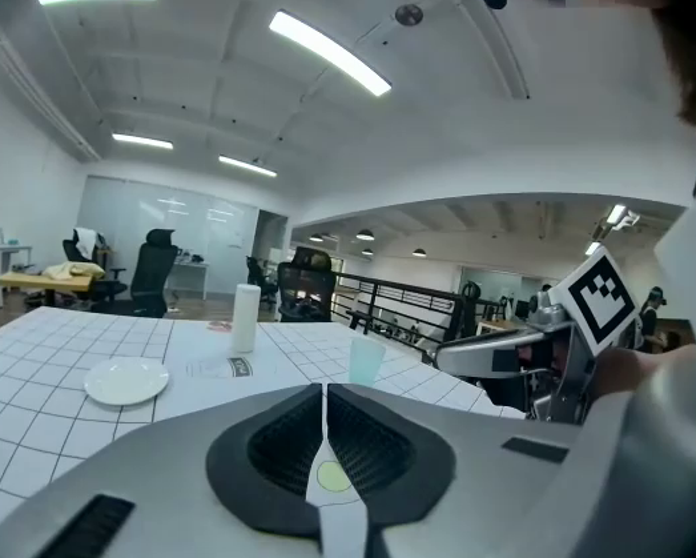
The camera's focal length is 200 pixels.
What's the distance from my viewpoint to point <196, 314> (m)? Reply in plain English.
I'd estimate 2.64 m.
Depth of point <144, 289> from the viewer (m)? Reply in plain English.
I'd say 1.24 m.
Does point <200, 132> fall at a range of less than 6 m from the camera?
Yep
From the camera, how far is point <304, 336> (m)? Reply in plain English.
About 0.69 m.
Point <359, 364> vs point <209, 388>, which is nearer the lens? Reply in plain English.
Point <209, 388> is nearer the lens.
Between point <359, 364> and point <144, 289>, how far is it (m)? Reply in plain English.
1.97 m
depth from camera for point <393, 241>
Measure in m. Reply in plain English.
It's about 6.43 m away.
